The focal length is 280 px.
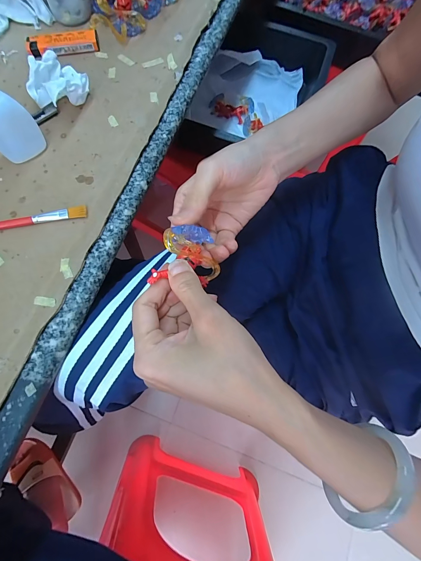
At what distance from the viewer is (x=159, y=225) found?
84.0 cm

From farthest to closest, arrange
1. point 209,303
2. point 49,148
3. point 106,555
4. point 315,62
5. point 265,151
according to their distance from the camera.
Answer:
1. point 315,62
2. point 106,555
3. point 49,148
4. point 265,151
5. point 209,303

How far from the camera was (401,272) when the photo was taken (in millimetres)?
321

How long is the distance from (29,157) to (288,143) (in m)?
0.262

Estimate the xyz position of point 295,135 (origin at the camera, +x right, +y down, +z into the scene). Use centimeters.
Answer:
(7.8, -13.9, 26.9)

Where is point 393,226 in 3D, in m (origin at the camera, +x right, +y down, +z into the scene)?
(0.194, -0.061, 0.320)

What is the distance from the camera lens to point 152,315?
19.3 centimetres

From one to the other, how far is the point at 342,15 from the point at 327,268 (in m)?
0.658

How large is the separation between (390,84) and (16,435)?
50.2 cm

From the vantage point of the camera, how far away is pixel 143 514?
56.8cm

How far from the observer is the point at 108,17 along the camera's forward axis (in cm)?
32.2

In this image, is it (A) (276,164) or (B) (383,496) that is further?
(A) (276,164)

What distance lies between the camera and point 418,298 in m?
0.311

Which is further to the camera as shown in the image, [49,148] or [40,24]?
[40,24]

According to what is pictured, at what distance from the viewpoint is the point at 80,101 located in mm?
289

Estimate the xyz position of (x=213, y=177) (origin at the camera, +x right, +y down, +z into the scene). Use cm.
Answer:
(0.0, -8.4, 22.2)

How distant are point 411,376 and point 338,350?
0.251ft

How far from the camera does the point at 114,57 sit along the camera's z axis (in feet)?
1.032

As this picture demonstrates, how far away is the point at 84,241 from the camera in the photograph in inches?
10.36

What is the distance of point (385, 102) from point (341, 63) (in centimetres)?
45.2

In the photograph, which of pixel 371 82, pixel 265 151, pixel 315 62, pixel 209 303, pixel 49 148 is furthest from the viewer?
pixel 315 62

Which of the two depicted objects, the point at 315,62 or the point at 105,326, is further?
the point at 315,62

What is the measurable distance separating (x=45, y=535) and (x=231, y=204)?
0.505 metres
